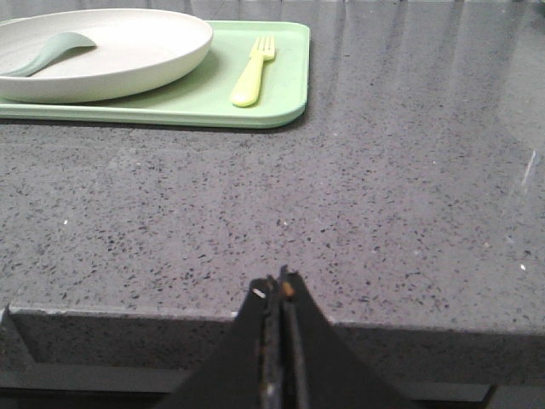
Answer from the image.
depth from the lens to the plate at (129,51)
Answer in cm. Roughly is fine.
45cm

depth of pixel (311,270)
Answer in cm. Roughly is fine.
19cm

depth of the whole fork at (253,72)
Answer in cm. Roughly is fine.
38cm

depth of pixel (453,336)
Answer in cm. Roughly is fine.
17cm

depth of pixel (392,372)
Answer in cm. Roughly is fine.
18cm

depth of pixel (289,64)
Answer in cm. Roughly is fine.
42cm

